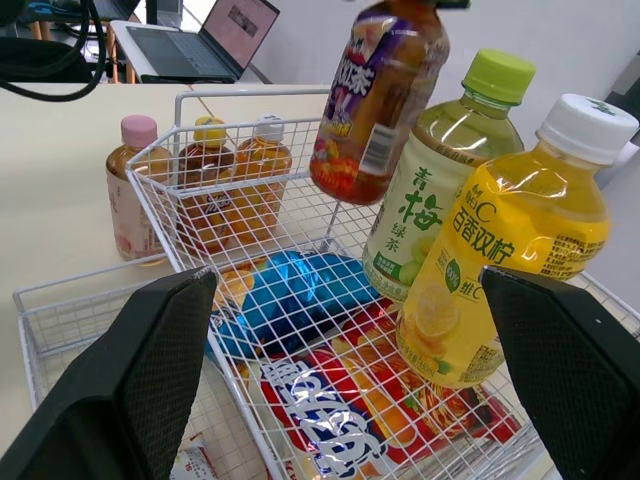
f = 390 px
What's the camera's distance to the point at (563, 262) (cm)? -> 15.8
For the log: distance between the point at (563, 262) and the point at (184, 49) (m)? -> 1.201
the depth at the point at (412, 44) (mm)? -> 216
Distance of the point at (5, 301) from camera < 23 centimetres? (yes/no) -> no
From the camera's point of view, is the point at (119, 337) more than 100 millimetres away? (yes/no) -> no
